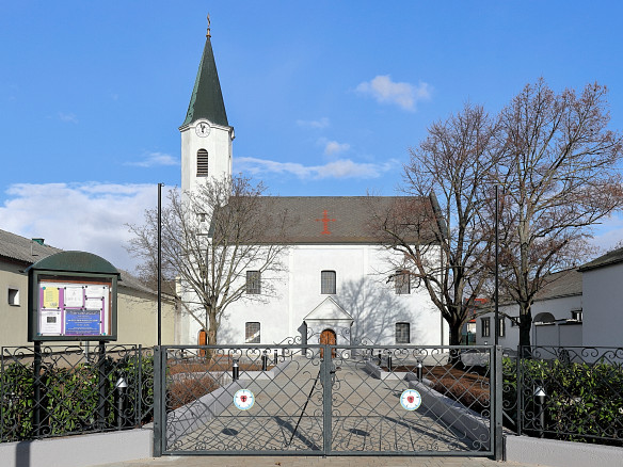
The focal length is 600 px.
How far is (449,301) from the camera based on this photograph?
80.7 ft

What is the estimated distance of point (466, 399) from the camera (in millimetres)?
12721

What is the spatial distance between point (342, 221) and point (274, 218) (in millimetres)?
5466

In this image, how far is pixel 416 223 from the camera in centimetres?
2672

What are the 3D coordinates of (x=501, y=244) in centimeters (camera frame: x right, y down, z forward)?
(711, 42, 2219)

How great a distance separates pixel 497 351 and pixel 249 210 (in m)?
25.5

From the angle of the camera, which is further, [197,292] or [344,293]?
[344,293]

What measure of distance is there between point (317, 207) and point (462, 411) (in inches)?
1486

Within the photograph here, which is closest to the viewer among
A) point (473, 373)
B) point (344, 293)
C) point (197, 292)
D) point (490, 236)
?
point (473, 373)

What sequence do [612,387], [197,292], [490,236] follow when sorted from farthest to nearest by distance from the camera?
[197,292] > [490,236] > [612,387]

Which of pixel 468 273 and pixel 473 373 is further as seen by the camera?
pixel 468 273

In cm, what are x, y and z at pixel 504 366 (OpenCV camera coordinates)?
(304, 210, 935)

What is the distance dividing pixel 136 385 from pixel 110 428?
663 millimetres

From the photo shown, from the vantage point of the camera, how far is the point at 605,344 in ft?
74.1

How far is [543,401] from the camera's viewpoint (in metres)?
7.91

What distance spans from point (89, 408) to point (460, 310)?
18.9 meters

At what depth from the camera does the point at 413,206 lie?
25876 mm

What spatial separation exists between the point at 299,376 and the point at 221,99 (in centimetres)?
2842

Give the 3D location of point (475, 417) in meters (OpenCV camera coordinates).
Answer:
(2.64, 2.97, 9.56)

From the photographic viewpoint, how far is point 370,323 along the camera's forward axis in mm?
42852

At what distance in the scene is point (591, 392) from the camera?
775cm

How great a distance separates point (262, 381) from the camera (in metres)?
20.9
